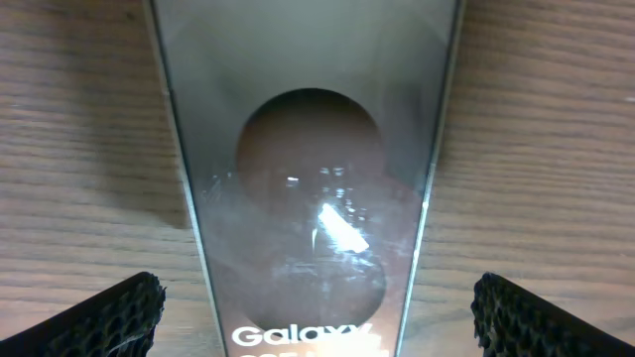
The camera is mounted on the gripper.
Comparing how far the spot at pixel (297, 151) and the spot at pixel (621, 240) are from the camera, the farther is the spot at pixel (621, 240).
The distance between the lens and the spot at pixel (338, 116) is 9 centimetres.
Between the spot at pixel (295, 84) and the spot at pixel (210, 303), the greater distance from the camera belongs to the spot at pixel (210, 303).
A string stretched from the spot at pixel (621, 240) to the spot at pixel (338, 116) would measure 14 centimetres.
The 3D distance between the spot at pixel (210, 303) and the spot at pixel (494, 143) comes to 12 centimetres.
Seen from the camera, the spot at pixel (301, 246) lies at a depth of 11 centimetres.
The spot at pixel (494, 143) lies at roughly 11 centimetres from the camera.
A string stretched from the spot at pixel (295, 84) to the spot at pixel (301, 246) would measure 6 centimetres.
